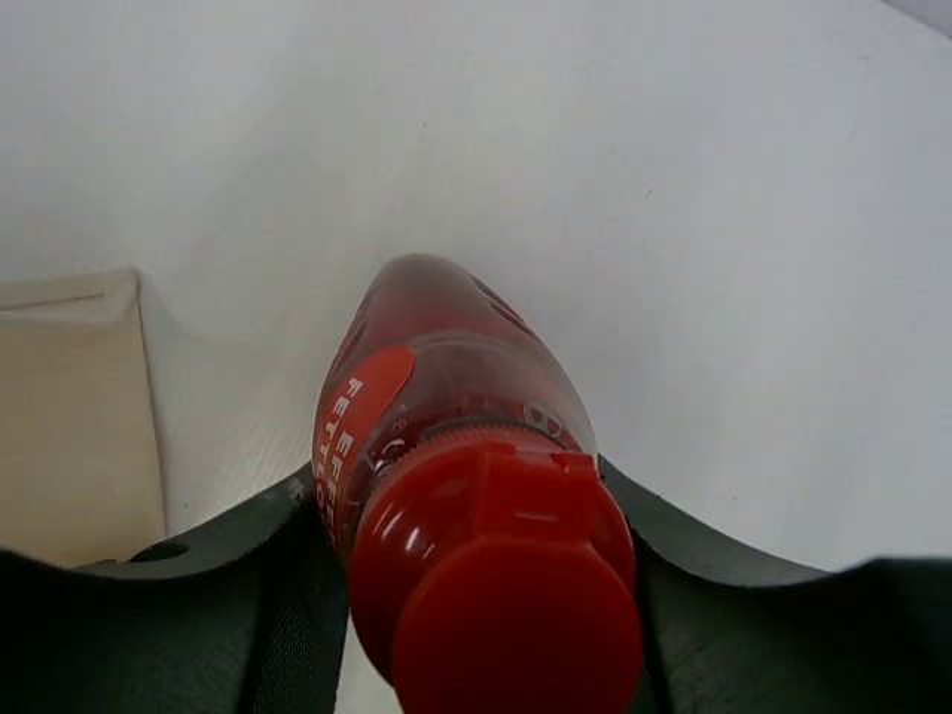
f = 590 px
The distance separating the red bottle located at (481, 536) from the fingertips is 3.3 inches.
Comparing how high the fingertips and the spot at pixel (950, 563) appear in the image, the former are higher.
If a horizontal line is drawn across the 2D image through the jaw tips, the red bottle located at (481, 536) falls below it.
